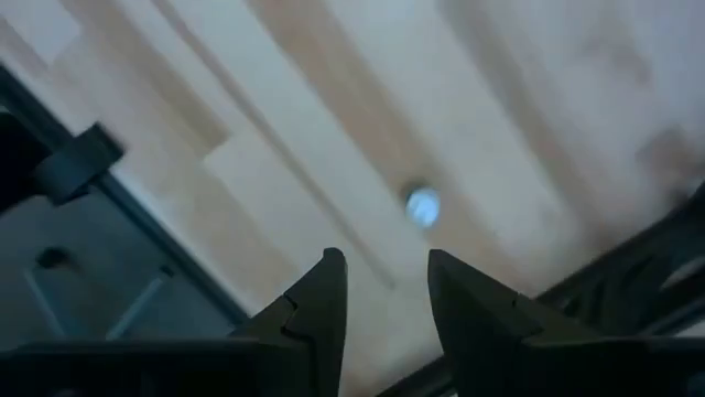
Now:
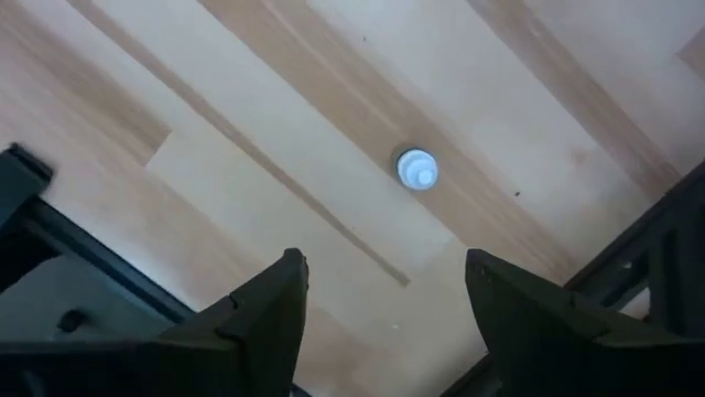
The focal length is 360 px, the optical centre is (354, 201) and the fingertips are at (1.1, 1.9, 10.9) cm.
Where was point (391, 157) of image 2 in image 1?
[403, 187]
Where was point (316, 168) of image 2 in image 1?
[342, 184]
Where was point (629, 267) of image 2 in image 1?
[567, 303]
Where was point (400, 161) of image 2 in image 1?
[412, 194]
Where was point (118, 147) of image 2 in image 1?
[183, 140]
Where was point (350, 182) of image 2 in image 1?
[367, 199]
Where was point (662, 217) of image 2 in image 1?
[596, 272]
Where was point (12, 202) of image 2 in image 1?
[84, 173]
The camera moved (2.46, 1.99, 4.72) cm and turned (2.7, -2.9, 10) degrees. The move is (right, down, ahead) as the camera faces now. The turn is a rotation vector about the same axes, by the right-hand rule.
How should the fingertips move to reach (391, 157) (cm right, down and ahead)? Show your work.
In image 1: (403, 187)
Lens distortion: small
With the camera's turn undone = (403, 187) rotated by (-2.7, 2.9, -10) degrees = (420, 194)
Parallax in y = 194 - 157 = 37 px
Pixels from centre = 194 - 201 = -7 px
Depth = (focal length · move down - pixels from centre · move ahead) / parallax = (360 · 1.99 - (-7) · 4.72) / 37 = (716.4 - (-33.04)) / 37 = 749.44 / 37 = 20.3 cm
Right of the camera = (x - centre x) · depth / focal length = (391 - 354) · 20.3 / 360 = 2.1 cm
Down from the camera = (y - centre y) · depth / focal length = (157 - 201) · 20.3 / 360 = -2.5 cm
From the fingertips = (right, down, depth) - fingertips = (2.1, -2.5, 20.3) - (1.1, 1.9, 10.9) = (1.0, -4.4, 9.4) cm
Between the fingers? no
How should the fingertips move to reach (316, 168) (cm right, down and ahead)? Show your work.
In image 1: (342, 184)
Lens distortion: small
With the camera's turn undone = (342, 184) rotated by (-2.7, 2.9, -10) degrees = (359, 202)
Parallax in x = 359 - 316 = 43 px
Pixels from centre = 359 - 354 = 5 px
Depth = (focal length · move right - pixels from centre · move ahead) / parallax = (360 · 2.46 - 5 · 4.72) / 43 = (885.6 - 23.6) / 43 = 862 / 43 = 20.0 cm
Right of the camera = (x - centre x) · depth / focal length = (316 - 354) · 20.0 / 360 = -2.1 cm
Down from the camera = (y - centre y) · depth / focal length = (168 - 201) · 20.0 / 360 = -1.8 cm
From the fingertips = (right, down, depth) - fingertips = (-2.1, -1.8, 20.0) - (1.1, 1.9, 10.9) = (-3.2, -3.7, 9.1) cm
Between the fingers? no
